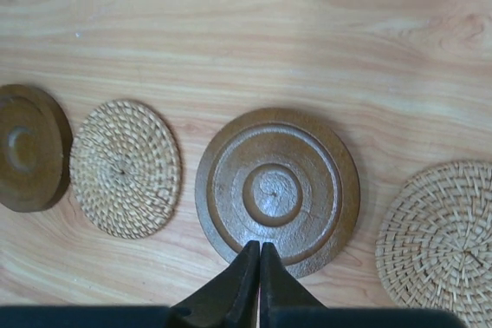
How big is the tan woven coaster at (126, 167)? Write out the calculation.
Actual size ≈ 10.5 cm
Edges: (125, 101), (125, 237)
Size in pixels = 237 - 101 = 136 px
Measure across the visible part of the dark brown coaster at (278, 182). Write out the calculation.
Actual size ≈ 10.9 cm
Edges: (198, 170), (358, 208)
Size in pixels = √((358 - 198)² + (208 - 170)²) = 164 px
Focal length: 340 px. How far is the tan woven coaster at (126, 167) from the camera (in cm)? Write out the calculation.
Distance = focal length × actual size / size in pixels = 340 × 10.5 / 136 = 26.2 cm
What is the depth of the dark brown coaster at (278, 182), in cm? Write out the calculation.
Distance = focal length × actual size / size in pixels = 340 × 10.9 / 164 = 22.6 cm
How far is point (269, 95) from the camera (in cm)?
21.7
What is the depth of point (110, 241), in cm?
27.8
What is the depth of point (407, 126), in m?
0.192
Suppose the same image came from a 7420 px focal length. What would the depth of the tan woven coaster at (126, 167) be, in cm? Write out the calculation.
Distance = focal length × actual size / size in pixels = 7420 × 10.5 / 136 = 572.9 cm
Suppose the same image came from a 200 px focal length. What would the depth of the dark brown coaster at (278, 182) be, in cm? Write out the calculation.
Distance = focal length × actual size / size in pixels = 200 × 10.9 / 164 = 13.3 cm
